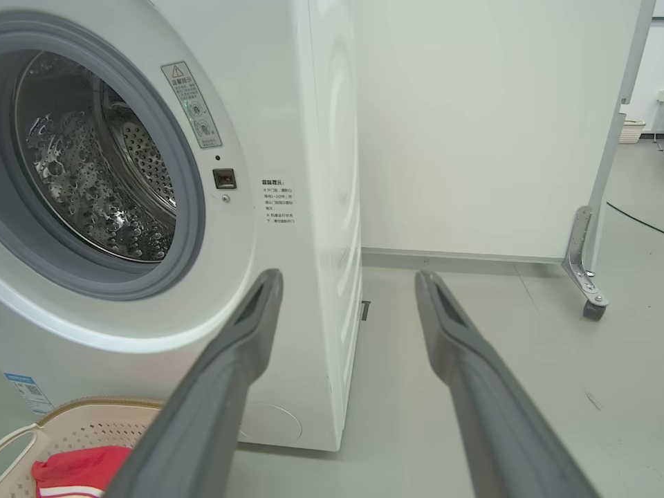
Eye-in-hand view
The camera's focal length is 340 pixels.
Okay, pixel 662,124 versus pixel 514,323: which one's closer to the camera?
pixel 514,323

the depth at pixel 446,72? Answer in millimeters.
764 millimetres

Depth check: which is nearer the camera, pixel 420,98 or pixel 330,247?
pixel 330,247

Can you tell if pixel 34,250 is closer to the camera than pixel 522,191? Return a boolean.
true

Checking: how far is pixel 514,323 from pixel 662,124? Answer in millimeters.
3144 millimetres

